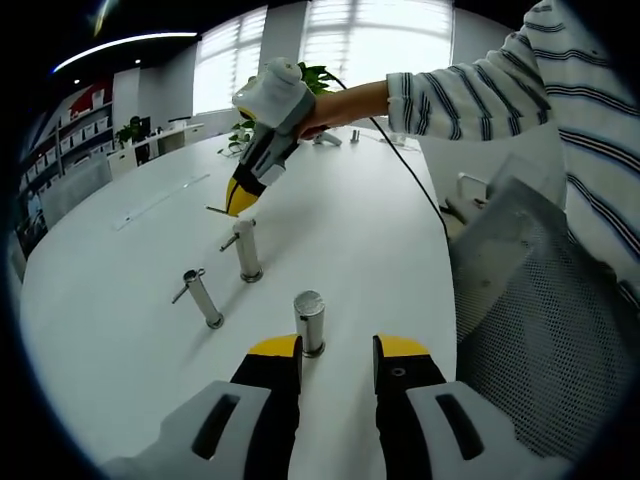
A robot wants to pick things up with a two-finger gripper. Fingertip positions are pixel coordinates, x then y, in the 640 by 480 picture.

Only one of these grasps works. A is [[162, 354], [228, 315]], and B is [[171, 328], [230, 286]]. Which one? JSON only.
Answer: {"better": "B", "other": "misses"}

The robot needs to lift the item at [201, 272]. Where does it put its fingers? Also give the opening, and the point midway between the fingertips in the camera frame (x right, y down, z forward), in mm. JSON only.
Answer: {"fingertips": [[185, 332], [212, 280]], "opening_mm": 57, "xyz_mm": [-112, 50, 144]}

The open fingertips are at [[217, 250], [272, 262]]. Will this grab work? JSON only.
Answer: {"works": true}

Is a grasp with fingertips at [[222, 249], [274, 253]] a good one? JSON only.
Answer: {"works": true}

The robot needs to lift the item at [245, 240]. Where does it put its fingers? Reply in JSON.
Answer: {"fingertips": [[224, 254], [269, 253]]}

